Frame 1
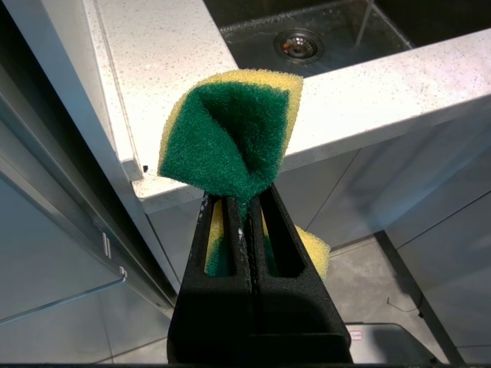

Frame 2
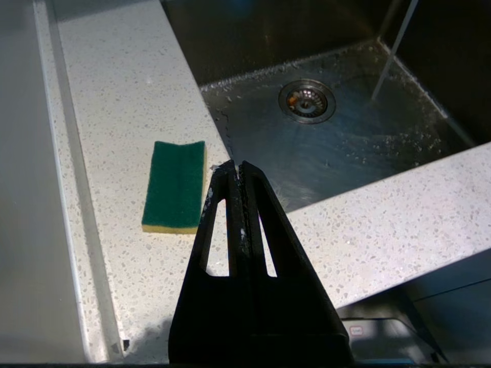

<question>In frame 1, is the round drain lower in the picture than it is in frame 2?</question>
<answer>No</answer>
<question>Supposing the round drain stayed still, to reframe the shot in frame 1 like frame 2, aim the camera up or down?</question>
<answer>Up</answer>
